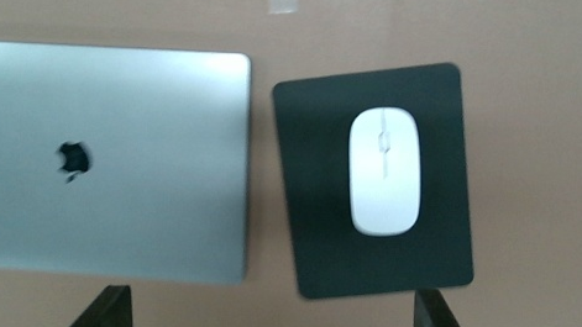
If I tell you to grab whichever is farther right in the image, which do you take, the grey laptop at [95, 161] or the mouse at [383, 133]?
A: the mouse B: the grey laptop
A

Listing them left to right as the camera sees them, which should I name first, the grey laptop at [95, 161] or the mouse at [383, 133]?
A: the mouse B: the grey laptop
B

